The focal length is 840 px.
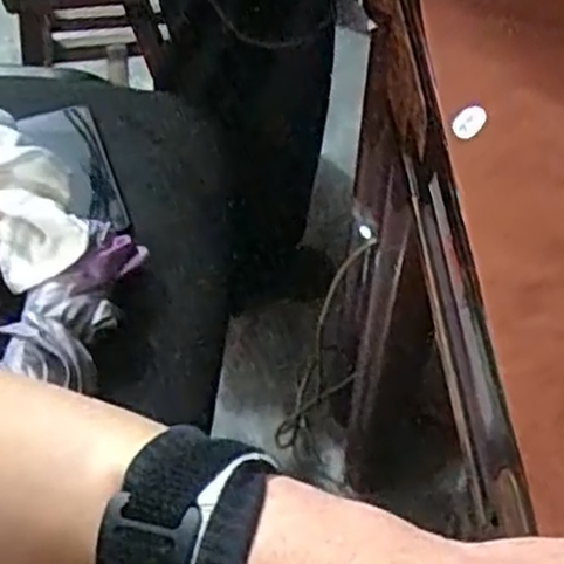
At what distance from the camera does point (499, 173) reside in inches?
14.09

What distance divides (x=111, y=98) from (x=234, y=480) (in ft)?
2.282

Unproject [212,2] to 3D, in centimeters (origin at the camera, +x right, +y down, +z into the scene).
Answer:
(-6.8, -27.2, 87.1)

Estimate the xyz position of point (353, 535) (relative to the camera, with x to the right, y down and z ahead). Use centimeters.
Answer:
(2.1, 7.6, 24.4)

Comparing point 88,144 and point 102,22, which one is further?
point 102,22

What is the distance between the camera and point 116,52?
4.861ft

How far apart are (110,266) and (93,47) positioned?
2.838 ft

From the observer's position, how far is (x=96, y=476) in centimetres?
27.8

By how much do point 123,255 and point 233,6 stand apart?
0.997 feet

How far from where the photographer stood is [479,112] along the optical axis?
1.236ft

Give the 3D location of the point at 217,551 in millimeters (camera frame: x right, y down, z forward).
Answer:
(-19, 81, 244)

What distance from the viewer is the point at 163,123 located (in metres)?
0.913

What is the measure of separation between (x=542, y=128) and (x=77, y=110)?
1.980ft

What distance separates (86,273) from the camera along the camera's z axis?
0.700m

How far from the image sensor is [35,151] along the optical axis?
0.747 metres

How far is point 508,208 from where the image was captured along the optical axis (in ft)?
1.141

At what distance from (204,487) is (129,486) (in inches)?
1.07

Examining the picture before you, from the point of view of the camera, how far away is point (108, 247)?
0.719 metres

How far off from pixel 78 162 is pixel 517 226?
64.5cm
